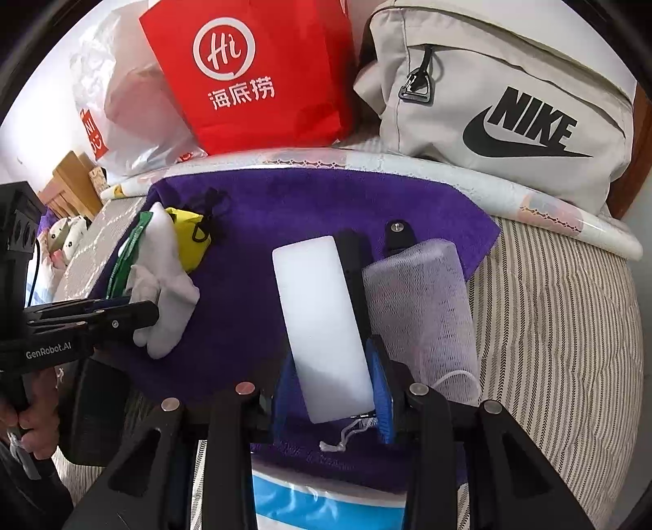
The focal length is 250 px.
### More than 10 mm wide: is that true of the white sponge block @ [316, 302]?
yes

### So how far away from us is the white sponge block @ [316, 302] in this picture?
approximately 11.3 cm

